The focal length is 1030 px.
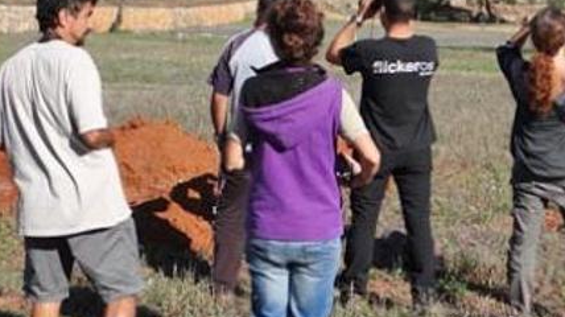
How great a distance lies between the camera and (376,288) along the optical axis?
674 cm

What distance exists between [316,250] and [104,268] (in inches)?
36.2

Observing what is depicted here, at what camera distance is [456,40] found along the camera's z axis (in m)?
44.4

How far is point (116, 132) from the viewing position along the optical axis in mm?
10114

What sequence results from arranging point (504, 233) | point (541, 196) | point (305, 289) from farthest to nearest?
point (504, 233)
point (541, 196)
point (305, 289)

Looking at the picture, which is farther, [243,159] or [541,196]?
[541,196]

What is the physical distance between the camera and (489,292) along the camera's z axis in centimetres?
679

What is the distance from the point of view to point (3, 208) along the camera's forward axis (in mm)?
8567

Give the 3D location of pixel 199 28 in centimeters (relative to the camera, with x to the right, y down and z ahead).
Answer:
(-417, -657, 5177)

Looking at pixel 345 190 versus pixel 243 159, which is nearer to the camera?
pixel 243 159

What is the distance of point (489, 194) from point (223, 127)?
185 inches

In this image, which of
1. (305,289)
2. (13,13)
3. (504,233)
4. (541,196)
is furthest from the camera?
(13,13)

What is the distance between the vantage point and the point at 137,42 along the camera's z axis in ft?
122

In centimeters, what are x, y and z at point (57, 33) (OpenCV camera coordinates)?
(-92, -51, 413)

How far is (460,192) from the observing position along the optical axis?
10081 mm

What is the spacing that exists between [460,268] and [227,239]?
2.00 m

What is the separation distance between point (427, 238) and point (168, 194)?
2.91 m

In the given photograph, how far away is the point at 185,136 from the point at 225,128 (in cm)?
400

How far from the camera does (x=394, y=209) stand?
362 inches

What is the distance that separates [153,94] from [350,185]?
13.3m

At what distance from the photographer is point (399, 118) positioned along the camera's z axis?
5.83 meters

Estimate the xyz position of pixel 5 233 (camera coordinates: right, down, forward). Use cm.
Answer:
(-218, 59, 797)

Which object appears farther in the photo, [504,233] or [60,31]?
[504,233]
